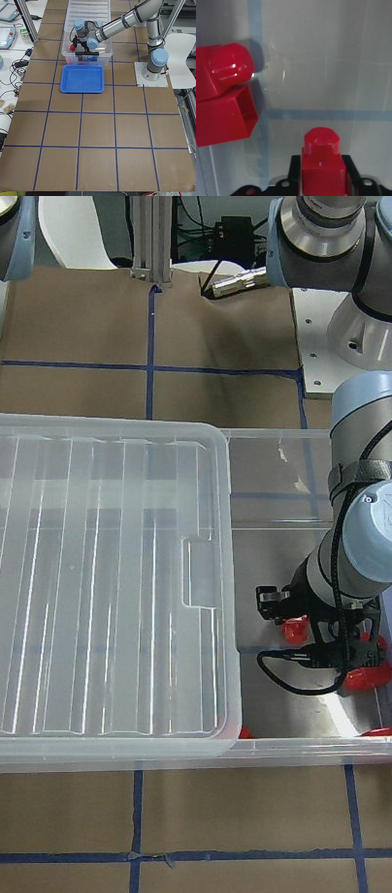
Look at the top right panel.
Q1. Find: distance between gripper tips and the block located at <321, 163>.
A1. 2.6 centimeters

